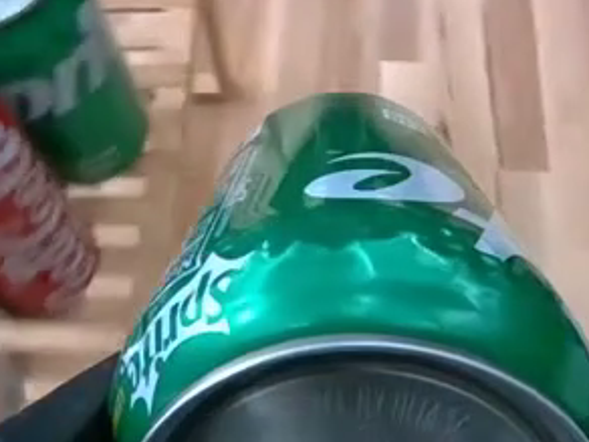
the can at pixel (370, 402) z distance from camera: 68 mm.
farther from viewpoint the spot at (507, 148) vs the spot at (37, 218): The spot at (507, 148).
lens-to-spot at (547, 41) distance: 572 mm.
the spot at (261, 59) z distance from camera: 574 mm.
